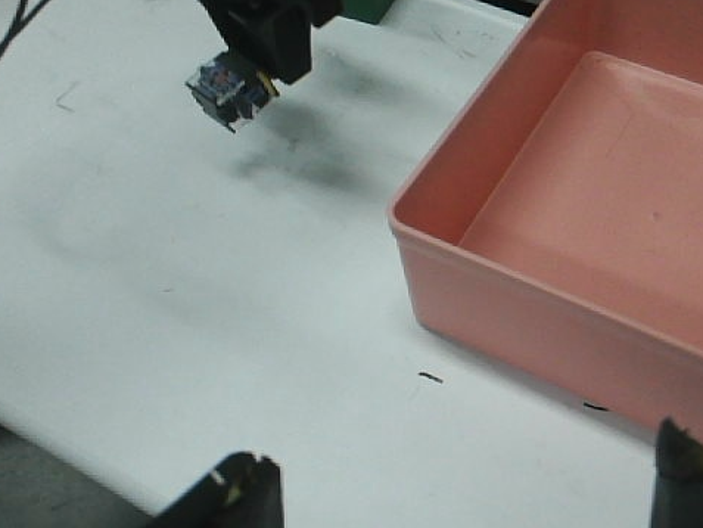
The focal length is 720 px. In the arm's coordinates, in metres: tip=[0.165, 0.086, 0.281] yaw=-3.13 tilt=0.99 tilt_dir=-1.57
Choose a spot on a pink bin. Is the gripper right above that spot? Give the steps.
Pink bin: pixel (653, 217)
Where the gripper would land: below the image
Error right in the image ≈ 0.137 m
Error up in the image ≈ 0.295 m
Image right, in the arm's axes = (cos(yaw), sin(yaw)) = (cos(-3.13), sin(-3.13)) = (-1.000, -0.012)
Image up, in the arm's axes = (-sin(yaw), cos(yaw)) = (0.012, -1.000)
Move = error right × image right + error up × image up = 0.137 × (-1.000, -0.012) + 0.295 × (0.012, -1.000) = (-0.133, -0.297) m
Target = tip + move = (0.165, 0.086) + (-0.133, -0.297) = (0.032, -0.211) m
Length of the move = √((-0.133)² + (-0.297)²) = 0.325 m
Lined up (within 0.02 m)? 0.325 ≥ 0.02, so no
